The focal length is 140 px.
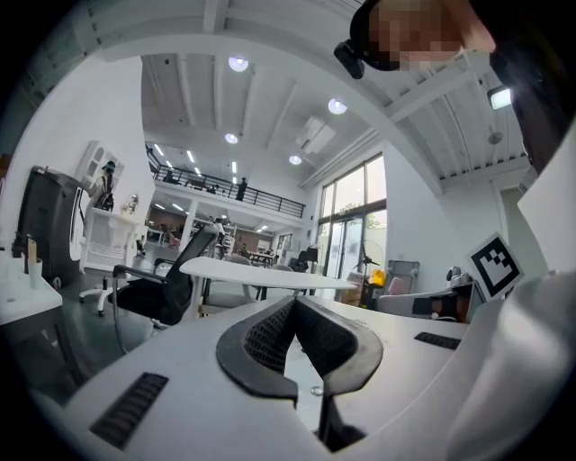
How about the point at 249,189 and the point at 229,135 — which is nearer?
the point at 229,135

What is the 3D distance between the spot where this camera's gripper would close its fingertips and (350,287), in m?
0.973

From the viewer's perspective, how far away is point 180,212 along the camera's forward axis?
16.203 feet

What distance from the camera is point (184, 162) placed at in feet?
15.261

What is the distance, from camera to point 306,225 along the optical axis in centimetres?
600.4

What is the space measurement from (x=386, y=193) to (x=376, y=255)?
5.107 ft

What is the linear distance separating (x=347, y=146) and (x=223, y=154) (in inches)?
190.62

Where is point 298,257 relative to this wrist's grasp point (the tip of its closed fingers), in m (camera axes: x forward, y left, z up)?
(5.262, -0.329, -1.067)

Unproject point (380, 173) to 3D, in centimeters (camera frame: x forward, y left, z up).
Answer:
(335.4, -261.2, 162.1)

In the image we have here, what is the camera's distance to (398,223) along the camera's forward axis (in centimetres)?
246.5

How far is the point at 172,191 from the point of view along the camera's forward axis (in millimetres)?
4340

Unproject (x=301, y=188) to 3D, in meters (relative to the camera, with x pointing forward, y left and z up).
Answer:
(6.561, -0.549, 2.014)

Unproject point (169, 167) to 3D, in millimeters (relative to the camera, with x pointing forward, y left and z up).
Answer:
(4420, 5176, 2643)

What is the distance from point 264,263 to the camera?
523.4cm

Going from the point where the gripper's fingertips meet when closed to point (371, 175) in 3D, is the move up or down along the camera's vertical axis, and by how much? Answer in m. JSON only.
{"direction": "up", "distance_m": 1.723}

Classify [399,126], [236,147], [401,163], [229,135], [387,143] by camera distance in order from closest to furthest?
[399,126], [401,163], [387,143], [229,135], [236,147]

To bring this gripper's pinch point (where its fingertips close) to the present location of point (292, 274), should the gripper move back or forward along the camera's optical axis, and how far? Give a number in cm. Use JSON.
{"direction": "forward", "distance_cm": 106.1}

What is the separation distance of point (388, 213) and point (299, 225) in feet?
12.803

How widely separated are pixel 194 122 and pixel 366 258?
748.5cm

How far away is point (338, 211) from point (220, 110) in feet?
18.964

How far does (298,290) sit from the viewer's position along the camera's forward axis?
1.007m

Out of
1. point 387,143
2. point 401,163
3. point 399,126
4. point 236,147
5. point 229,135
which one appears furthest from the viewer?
point 236,147

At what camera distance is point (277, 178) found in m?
6.100

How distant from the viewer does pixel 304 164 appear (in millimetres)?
5820

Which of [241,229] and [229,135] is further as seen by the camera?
[241,229]

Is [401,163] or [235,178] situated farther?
[235,178]

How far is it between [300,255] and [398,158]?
14.097ft
